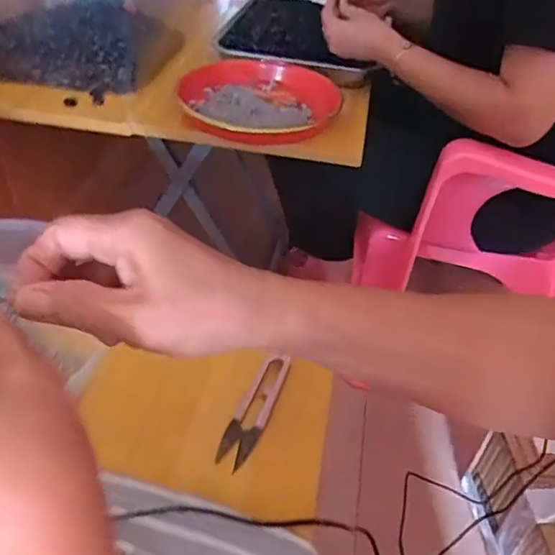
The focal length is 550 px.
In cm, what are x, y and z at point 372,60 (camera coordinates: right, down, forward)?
(13.3, -30.6, 77.5)

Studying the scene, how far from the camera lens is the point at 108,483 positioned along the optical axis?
1.132 ft

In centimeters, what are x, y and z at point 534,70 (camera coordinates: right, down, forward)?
(29.5, -23.7, 63.2)

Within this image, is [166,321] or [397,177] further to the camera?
[397,177]

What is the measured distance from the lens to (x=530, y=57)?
60.5cm

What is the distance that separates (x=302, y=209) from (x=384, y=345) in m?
0.647

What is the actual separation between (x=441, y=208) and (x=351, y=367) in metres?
0.541

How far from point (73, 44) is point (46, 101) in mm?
99

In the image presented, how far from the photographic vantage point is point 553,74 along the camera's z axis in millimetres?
638

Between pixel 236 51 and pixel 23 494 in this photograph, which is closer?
pixel 23 494

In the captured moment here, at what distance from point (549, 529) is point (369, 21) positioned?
2.242ft

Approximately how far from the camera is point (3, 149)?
3.097 feet

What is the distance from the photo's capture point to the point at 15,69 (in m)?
0.795

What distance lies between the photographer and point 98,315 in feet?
0.833

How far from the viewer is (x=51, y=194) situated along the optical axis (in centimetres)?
103.4

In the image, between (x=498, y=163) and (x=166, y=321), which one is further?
(x=498, y=163)

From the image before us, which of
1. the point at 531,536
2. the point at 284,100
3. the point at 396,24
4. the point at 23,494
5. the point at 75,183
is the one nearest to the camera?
the point at 23,494

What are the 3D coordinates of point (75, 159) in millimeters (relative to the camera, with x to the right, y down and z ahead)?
(-364, -214, 995)

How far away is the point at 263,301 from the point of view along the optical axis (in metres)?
0.266

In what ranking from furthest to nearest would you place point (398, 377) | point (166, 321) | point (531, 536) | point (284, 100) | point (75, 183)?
point (75, 183) → point (284, 100) → point (531, 536) → point (398, 377) → point (166, 321)

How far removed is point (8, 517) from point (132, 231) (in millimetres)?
134

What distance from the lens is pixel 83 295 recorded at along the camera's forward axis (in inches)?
10.11

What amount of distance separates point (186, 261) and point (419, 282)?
73.7 centimetres
